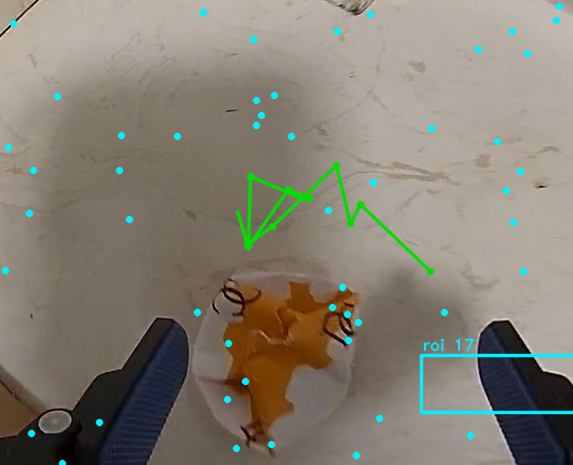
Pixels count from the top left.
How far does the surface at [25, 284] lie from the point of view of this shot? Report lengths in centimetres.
18.5 centimeters
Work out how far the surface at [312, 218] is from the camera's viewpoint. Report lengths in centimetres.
19.4 centimeters
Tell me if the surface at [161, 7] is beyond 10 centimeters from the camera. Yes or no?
Yes
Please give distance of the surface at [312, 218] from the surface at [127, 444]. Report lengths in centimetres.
12.8 centimeters
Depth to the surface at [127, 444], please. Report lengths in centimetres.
8.3 centimeters
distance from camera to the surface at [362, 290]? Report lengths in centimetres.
18.4 centimeters
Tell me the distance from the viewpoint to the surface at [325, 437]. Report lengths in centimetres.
16.4 centimeters
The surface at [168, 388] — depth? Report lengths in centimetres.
10.6 centimeters
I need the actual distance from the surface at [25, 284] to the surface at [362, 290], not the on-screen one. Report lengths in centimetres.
14.3 centimeters
